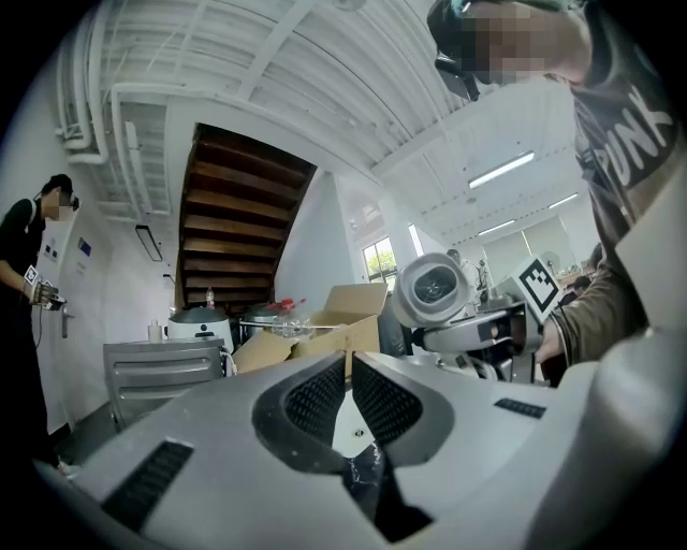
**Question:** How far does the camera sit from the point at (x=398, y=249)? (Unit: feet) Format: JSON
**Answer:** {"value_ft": 6.7}

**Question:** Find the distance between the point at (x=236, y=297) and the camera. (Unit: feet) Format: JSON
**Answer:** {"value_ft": 7.4}

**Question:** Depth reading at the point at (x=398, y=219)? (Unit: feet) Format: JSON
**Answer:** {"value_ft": 6.8}

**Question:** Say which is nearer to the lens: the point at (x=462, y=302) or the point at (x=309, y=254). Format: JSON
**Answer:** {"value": "point at (x=462, y=302)"}

